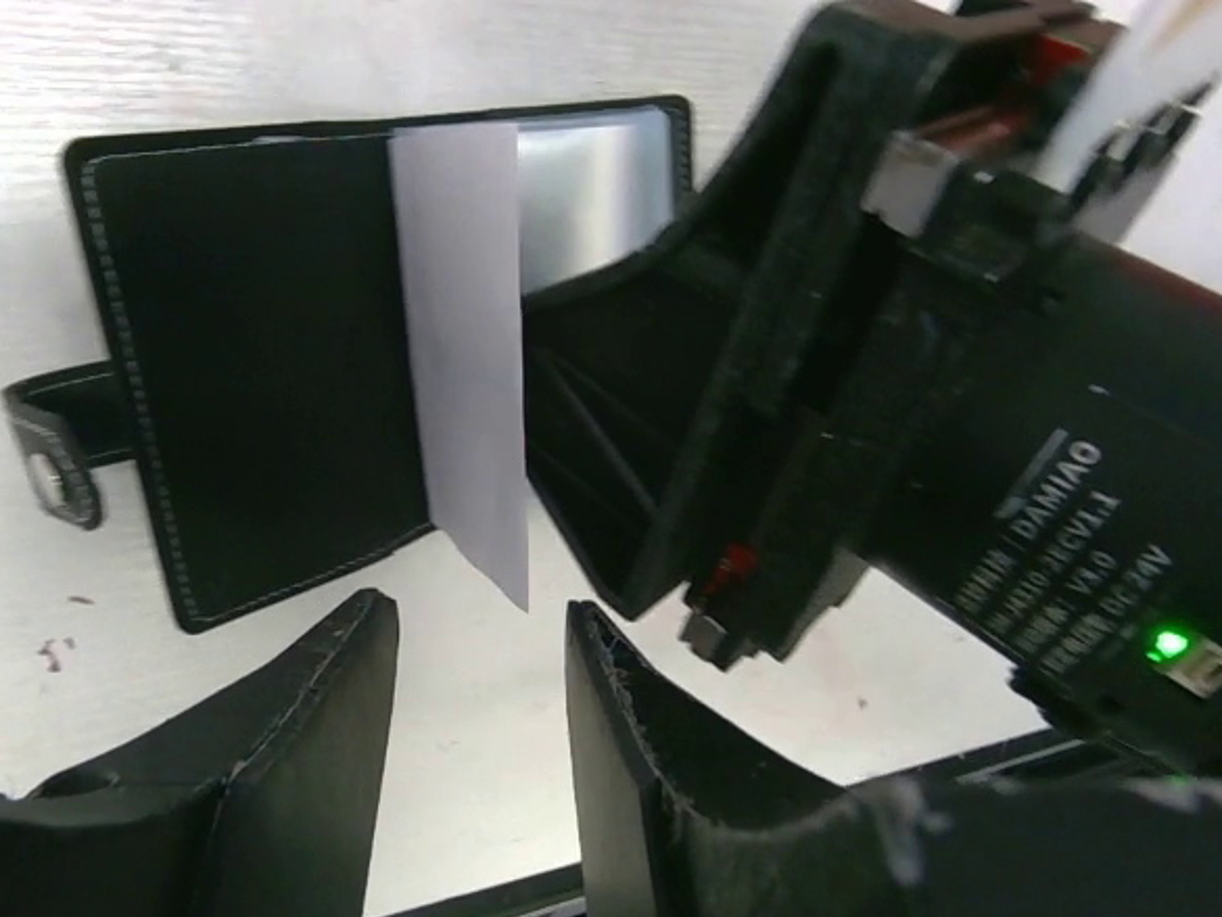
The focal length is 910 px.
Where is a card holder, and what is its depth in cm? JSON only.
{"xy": [249, 395], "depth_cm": 19.8}
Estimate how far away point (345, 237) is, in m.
0.204
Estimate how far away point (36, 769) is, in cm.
22.9
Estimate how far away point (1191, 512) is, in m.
0.104
